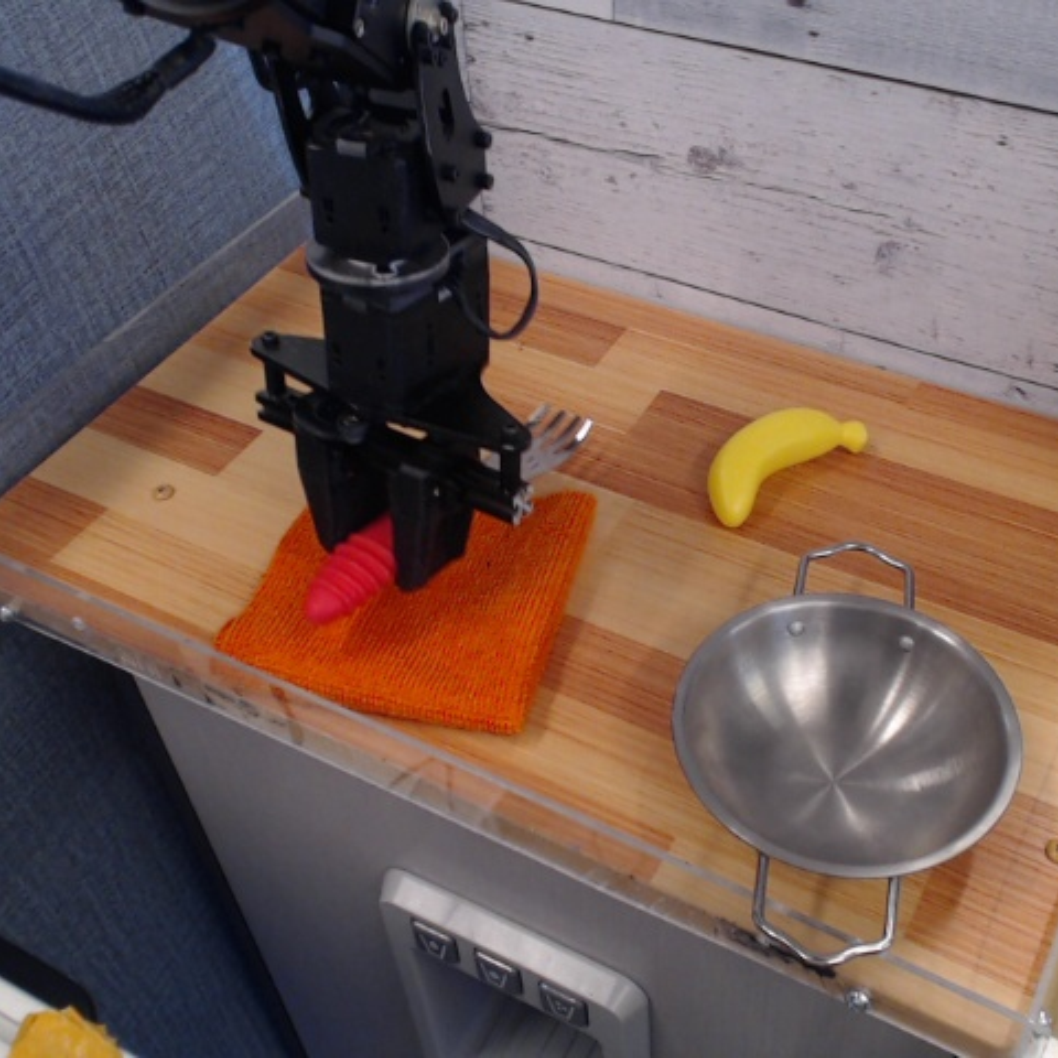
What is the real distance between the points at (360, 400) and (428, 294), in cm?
3.9
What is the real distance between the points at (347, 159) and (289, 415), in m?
0.095
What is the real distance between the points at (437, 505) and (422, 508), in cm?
0.5
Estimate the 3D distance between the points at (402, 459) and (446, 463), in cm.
1.8
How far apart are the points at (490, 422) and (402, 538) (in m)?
0.050
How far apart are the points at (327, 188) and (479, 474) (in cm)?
9.4
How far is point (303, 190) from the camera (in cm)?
37.3
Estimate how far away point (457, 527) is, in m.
0.435
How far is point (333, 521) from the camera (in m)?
0.435
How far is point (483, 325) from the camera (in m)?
0.416
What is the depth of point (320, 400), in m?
0.417
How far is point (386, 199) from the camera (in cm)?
35.5
